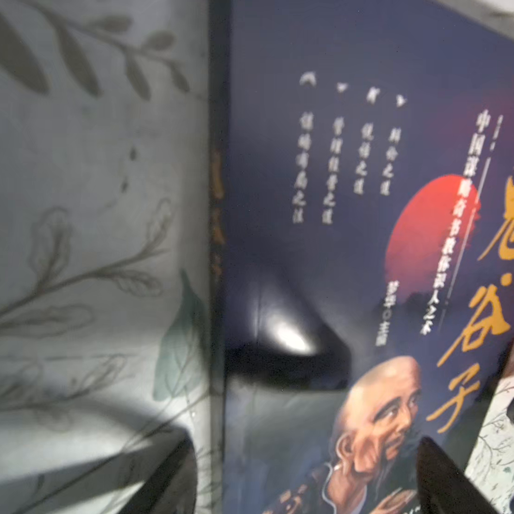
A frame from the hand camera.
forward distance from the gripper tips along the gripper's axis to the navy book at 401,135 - 0.8 in
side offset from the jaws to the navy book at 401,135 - 0.9 in to the right
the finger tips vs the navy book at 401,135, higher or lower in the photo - lower
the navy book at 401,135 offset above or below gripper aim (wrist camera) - 3.3 in up
